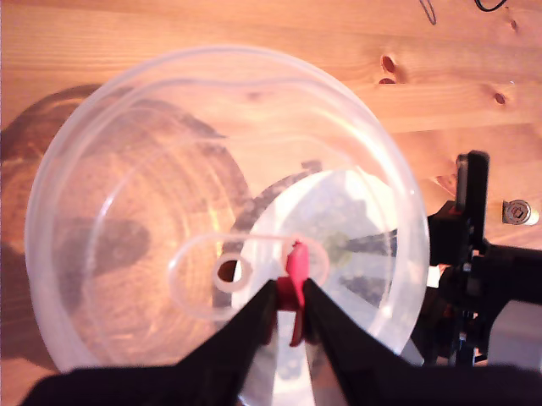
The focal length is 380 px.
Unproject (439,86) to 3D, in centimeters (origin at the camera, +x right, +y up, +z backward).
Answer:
(16.3, 12.8, -39.6)

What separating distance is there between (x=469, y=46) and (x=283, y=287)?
41.6 cm

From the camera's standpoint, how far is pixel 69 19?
244mm

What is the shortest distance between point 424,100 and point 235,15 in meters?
0.20

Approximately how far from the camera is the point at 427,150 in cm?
38.3

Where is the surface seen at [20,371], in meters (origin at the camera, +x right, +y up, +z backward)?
(-0.151, -0.094, -0.222)

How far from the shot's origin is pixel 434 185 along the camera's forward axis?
0.39 m

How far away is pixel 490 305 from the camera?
23.0 cm

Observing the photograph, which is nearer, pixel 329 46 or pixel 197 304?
pixel 197 304

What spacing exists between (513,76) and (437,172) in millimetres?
181

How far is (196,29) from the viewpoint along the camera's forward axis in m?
0.28

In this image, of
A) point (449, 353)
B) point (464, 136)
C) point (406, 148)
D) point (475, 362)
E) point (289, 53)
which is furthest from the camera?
point (464, 136)

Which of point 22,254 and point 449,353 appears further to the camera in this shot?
point 449,353

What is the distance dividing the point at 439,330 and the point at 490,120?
285 millimetres

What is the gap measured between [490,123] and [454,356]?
28.7 cm

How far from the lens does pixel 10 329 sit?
0.22 meters

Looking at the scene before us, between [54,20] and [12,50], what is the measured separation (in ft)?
0.10

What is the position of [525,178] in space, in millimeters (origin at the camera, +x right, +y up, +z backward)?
(288, 37, -453)

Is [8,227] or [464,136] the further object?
[464,136]

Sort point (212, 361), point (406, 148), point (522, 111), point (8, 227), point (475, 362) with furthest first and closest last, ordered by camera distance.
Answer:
1. point (522, 111)
2. point (406, 148)
3. point (475, 362)
4. point (8, 227)
5. point (212, 361)

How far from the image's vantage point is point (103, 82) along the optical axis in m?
0.25

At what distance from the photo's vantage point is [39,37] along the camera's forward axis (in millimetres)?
236

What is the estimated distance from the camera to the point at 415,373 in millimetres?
57
